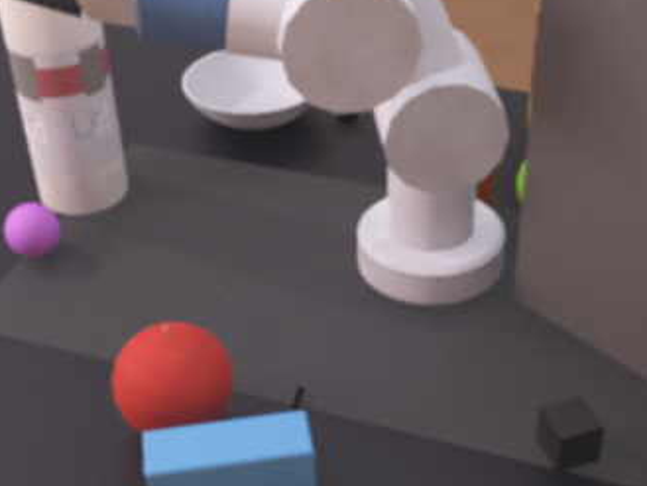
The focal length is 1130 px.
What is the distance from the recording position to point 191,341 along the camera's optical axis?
0.72 m

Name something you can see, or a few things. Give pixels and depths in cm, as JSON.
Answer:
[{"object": "ball", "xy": [32, 231], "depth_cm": 89.0}, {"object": "bottle", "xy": [58, 65], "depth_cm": 88.5}, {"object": "bowl", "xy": [242, 91], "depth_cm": 112.5}]

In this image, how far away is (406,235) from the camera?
2.775 ft

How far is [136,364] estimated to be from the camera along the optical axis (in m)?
0.71

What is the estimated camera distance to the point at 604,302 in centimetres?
77.9

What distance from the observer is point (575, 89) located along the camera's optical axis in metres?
0.72

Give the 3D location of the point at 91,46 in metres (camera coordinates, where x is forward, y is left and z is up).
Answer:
(0.894, 0.183, 0.154)

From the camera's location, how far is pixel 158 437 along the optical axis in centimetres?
67.9

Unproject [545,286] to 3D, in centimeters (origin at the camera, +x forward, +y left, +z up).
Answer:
(82.0, -16.1, -3.2)

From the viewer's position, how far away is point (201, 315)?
849 mm

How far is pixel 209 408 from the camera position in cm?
71.4
